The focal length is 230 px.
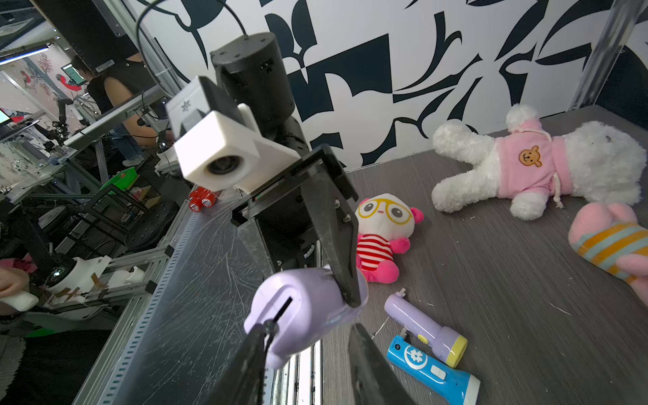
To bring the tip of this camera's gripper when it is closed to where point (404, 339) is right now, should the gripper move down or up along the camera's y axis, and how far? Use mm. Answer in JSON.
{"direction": "down", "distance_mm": 160}

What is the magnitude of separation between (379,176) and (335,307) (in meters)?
0.573

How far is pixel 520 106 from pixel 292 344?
0.598 metres

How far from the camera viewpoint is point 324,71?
1.940ft

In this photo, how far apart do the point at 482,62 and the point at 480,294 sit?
0.524m

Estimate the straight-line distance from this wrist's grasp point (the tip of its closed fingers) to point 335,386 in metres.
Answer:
0.363

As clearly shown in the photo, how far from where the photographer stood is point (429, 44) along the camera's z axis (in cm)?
54.5

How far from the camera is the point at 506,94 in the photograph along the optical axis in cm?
60.9

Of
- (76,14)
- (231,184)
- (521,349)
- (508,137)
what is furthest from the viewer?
(76,14)

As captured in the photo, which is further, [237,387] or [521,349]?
[521,349]

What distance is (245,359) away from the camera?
0.232 ft

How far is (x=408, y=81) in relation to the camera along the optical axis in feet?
1.968

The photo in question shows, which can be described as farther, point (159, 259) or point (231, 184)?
point (159, 259)

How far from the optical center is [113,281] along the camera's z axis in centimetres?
72.8

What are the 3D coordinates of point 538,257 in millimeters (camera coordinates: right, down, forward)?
(392, 86, 390)

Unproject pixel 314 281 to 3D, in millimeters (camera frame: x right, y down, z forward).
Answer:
(1, 38, 119)

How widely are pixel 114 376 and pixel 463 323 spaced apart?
2.427 ft

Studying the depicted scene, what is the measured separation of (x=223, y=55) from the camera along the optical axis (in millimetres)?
191

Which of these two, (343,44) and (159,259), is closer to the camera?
(343,44)

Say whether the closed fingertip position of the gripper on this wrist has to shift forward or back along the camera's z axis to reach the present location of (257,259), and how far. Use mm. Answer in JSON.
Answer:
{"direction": "forward", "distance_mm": 74}

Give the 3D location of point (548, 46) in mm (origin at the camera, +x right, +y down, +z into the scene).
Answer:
(558, -347, 535)

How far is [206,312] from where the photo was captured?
546 millimetres

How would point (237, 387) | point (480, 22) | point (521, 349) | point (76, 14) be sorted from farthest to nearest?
point (76, 14) > point (480, 22) > point (521, 349) > point (237, 387)

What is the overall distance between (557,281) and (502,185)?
6.79 inches

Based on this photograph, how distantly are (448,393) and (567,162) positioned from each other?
41.2cm

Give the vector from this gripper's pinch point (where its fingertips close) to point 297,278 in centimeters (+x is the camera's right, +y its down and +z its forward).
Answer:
(-0.8, -1.6, 1.7)

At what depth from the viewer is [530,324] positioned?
33.9 centimetres
